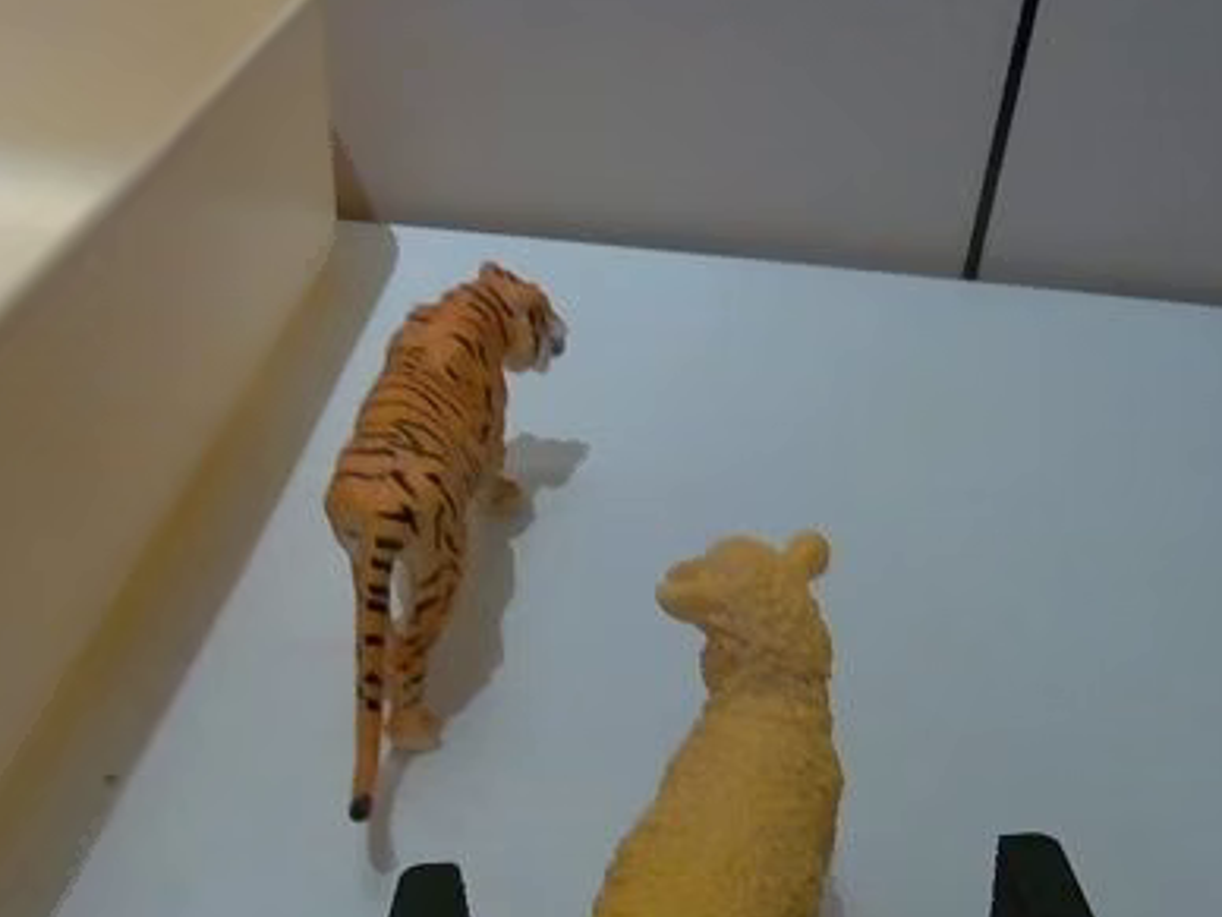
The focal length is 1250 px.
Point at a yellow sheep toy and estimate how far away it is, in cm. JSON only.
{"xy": [707, 846], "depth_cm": 17.2}
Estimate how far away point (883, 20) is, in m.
0.332
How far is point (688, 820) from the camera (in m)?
0.175
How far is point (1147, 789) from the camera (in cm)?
24.2
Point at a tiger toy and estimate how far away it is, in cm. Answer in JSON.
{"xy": [429, 486], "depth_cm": 21.3}
